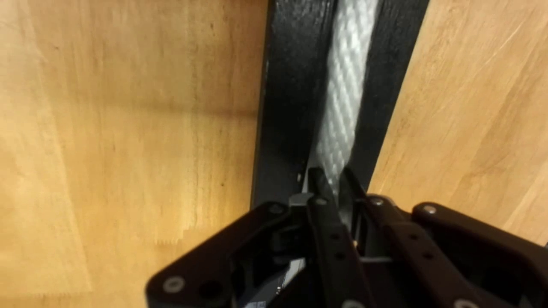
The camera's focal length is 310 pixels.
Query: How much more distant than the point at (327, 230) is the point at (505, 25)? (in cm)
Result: 10.2 centimeters
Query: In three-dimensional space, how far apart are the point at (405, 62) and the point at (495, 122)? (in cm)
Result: 13.8 centimeters
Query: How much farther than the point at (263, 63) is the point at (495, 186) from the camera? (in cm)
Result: 12.2 centimeters
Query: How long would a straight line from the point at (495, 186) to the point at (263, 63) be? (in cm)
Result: 24.5 centimeters
